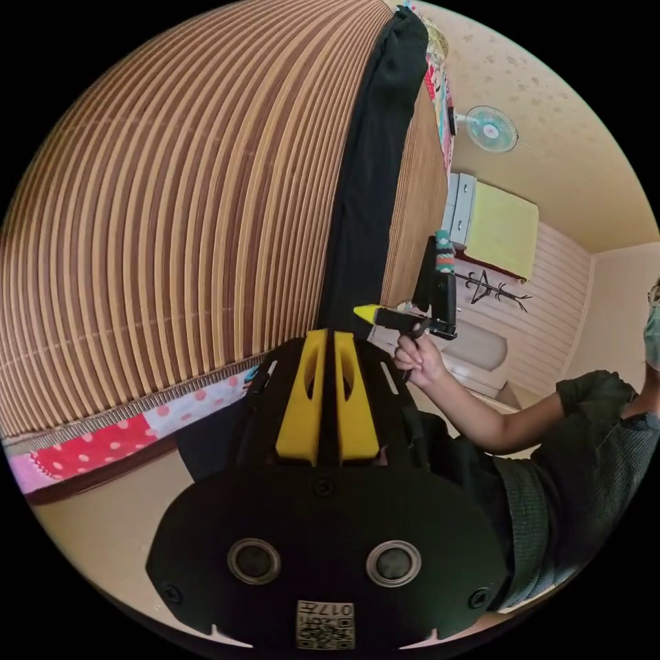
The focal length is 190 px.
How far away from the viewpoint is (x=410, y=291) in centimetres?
84.0

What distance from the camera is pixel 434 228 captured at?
829 mm

